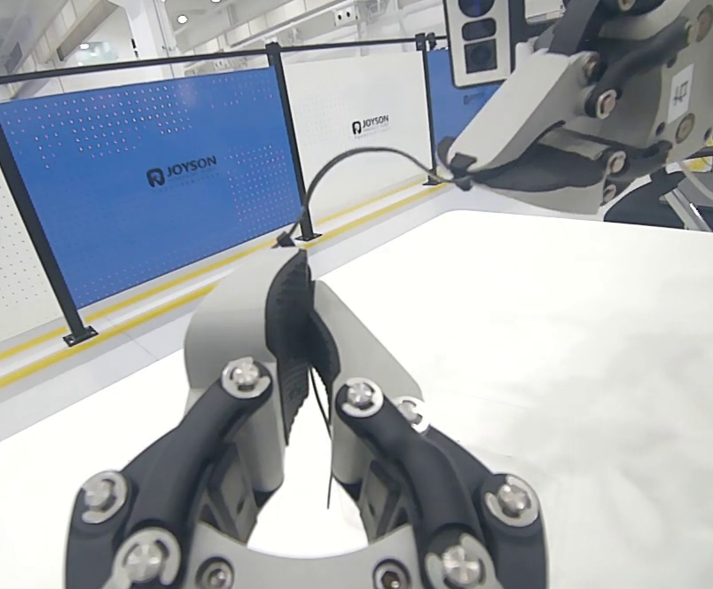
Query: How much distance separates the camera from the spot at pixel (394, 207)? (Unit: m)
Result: roughly 3.144 m
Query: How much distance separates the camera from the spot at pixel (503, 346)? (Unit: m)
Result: roughly 0.400 m
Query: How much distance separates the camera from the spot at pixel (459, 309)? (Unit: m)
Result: roughly 0.470 m
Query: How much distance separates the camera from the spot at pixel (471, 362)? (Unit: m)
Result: roughly 0.383 m
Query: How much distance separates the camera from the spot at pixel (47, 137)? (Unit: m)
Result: roughly 1.572 m
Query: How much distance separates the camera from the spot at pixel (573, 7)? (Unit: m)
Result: roughly 0.143 m
